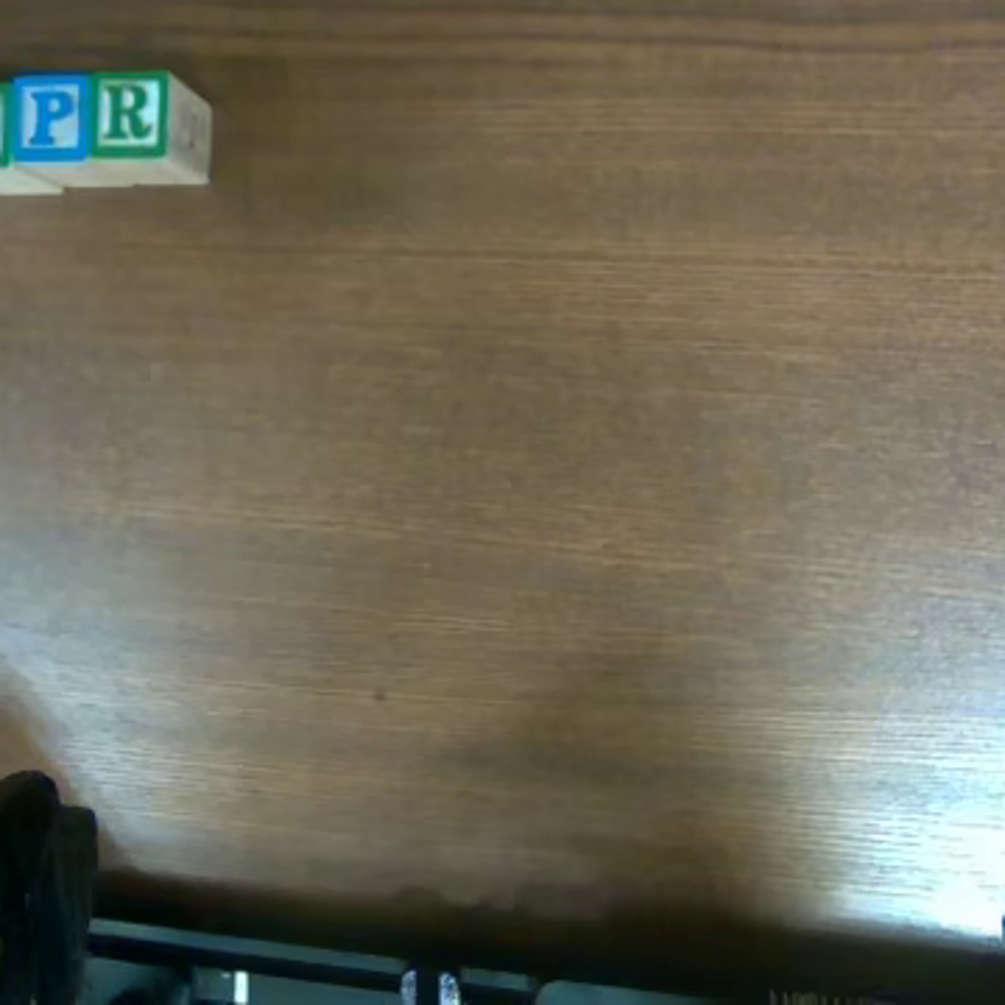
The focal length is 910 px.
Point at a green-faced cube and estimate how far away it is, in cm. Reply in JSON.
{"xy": [154, 115], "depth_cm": 31.8}
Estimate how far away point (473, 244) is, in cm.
32.8
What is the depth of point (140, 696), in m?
0.35
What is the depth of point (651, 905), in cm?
32.6
